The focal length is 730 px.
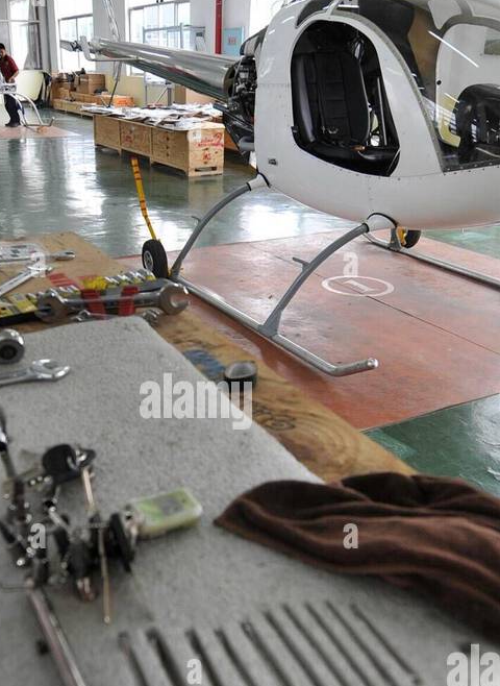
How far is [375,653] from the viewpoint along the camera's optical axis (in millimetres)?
857

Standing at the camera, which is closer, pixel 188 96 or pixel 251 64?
pixel 251 64

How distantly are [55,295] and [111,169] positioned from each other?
8.65 m

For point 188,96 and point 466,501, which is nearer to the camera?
point 466,501

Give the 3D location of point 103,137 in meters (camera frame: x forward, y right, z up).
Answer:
(11.56, -2.27, 3.07)

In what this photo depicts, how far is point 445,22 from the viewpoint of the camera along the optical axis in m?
3.52

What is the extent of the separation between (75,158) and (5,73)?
3504mm

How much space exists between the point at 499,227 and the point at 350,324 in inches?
140

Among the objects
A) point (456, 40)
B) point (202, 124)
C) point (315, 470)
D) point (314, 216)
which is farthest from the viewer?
point (202, 124)

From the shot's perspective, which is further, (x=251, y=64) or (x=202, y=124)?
(x=202, y=124)

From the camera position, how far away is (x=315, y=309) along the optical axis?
4723 mm

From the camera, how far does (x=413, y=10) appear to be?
11.4 ft

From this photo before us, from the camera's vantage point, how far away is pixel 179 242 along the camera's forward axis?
6.44 metres

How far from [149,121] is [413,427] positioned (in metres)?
7.64

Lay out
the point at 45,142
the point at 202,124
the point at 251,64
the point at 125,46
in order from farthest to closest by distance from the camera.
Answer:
the point at 45,142
the point at 202,124
the point at 125,46
the point at 251,64

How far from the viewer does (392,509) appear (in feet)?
3.56

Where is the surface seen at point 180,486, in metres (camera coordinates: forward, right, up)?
(1.18, -0.12, -0.24)

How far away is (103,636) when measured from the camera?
33.6 inches

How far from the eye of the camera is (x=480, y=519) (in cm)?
106

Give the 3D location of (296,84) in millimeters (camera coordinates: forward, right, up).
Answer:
(3747, 209, 1209)

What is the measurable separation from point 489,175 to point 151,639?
303cm

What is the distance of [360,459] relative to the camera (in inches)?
56.7

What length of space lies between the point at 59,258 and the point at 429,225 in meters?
1.87
